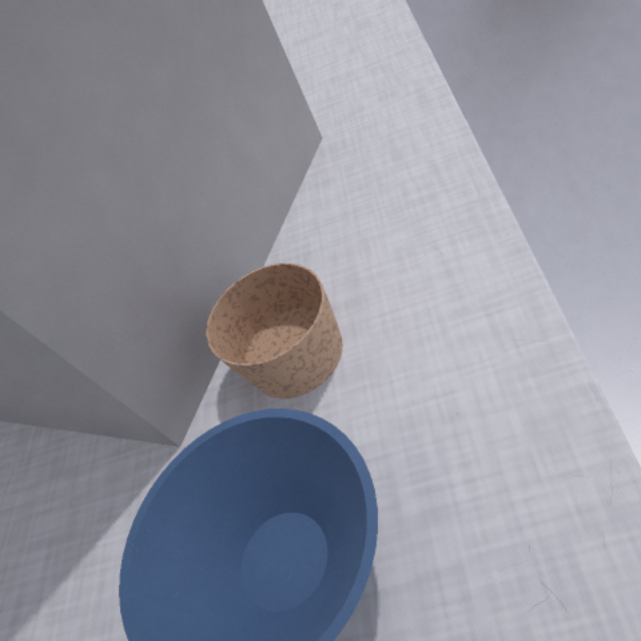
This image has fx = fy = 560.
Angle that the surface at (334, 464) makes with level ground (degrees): 53
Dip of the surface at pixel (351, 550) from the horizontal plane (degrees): 52
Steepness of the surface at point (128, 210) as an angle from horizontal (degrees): 90
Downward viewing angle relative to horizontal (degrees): 46
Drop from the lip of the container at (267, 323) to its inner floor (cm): 3.5
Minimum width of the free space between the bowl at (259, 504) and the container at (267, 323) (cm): 2.6
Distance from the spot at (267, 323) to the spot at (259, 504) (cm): 11.4
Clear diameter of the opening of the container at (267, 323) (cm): 6.6
